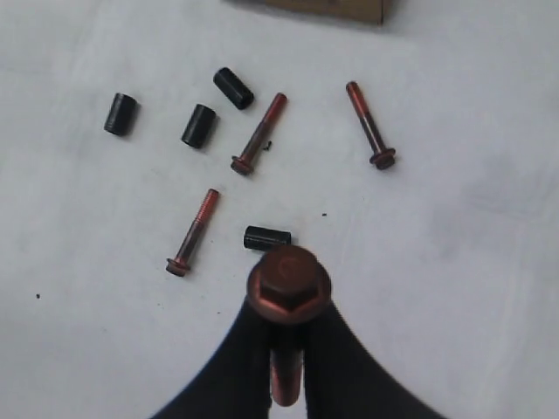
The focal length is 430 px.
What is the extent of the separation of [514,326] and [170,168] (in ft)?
0.97

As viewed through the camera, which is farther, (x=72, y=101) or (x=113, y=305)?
(x=72, y=101)

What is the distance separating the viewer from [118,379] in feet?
1.16

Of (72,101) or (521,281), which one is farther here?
(72,101)

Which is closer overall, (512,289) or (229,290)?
(512,289)

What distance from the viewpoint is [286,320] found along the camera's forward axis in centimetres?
8.8

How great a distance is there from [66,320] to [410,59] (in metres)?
0.36

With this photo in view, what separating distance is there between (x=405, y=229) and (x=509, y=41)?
16.7 centimetres

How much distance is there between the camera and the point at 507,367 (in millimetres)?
300

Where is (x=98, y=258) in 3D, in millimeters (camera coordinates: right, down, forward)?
(-162, 60, 378)

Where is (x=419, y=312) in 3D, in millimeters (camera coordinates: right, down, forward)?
(101, 89, 318)

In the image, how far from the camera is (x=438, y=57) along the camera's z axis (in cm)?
34.5

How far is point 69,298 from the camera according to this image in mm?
377

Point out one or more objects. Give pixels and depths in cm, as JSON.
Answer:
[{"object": "copper bolt", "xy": [286, 287], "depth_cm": 8.5}]

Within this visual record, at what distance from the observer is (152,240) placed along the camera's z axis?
0.37 metres

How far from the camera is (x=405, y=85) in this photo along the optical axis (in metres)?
0.35

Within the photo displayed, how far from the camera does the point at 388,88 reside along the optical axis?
1.148 ft

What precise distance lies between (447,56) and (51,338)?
406 mm
